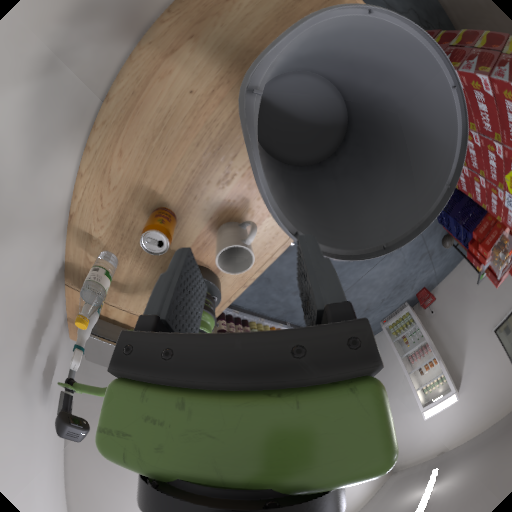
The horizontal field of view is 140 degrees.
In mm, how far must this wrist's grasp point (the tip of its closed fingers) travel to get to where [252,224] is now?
293

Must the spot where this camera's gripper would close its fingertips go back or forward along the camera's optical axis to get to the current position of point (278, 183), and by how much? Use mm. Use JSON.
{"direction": "forward", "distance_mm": 138}

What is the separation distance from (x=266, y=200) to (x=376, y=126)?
303 mm

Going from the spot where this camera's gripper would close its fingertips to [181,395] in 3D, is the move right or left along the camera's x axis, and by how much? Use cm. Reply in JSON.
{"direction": "left", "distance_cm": 1.7}

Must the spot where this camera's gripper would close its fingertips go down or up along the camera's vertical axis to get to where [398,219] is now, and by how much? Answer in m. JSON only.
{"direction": "up", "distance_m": 0.057}

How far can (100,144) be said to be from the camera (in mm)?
297

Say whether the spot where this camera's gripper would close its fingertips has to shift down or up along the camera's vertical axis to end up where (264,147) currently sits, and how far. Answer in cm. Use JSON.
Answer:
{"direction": "up", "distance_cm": 21.7}

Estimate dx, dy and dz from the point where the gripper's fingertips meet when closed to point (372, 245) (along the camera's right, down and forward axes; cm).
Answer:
(15.7, -1.9, 11.2)

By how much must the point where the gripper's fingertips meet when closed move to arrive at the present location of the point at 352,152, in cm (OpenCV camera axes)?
(19.7, -21.1, 22.0)

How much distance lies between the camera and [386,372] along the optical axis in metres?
3.008

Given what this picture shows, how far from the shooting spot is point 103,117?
0.264 meters

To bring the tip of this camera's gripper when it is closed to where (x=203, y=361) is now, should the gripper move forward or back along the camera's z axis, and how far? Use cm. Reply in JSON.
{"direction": "back", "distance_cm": 7.3}

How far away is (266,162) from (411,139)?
0.236 m

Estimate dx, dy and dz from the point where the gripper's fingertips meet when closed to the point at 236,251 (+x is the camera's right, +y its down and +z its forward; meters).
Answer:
(-0.041, -0.016, 0.370)

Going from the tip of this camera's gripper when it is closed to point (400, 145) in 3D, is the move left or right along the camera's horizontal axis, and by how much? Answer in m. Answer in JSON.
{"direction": "right", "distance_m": 0.238}

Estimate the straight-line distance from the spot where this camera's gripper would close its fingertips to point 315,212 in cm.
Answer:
18.4

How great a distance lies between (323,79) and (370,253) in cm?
33.8

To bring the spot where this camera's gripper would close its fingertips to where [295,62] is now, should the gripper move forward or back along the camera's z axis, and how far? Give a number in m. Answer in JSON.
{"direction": "forward", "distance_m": 0.086}

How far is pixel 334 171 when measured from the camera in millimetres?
367

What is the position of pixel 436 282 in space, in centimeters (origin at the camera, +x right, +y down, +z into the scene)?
(325.7, 47.8, 277.7)
